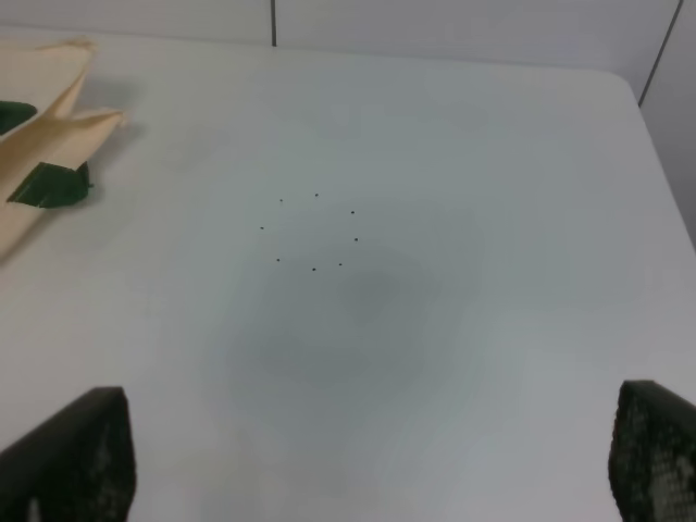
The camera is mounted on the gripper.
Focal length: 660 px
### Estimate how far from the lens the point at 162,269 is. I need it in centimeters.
Maybe 49.6 centimeters.

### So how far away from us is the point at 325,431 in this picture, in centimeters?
It's 41.0 centimeters away.

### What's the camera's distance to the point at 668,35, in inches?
It's about 26.4 inches away.

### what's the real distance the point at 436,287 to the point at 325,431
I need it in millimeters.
I get 142 millimeters.

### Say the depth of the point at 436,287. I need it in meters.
Roughly 0.490 meters from the viewpoint.

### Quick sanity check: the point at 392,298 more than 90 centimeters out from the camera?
no

